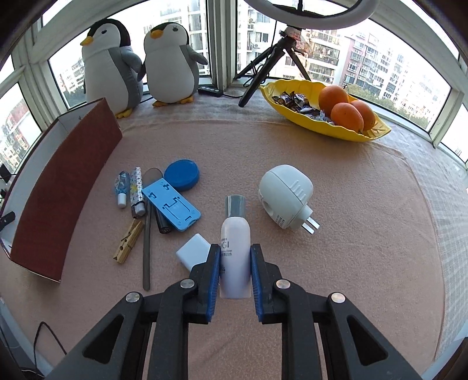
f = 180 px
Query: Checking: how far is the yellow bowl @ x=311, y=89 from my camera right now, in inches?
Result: About 13.9 in from the camera.
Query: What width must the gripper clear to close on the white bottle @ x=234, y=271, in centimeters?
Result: Somewhere near 1.9 cm.
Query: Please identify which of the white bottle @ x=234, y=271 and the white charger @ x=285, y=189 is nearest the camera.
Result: It looks like the white bottle is nearer.
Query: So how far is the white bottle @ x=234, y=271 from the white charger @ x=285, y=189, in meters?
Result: I get 0.103 m.
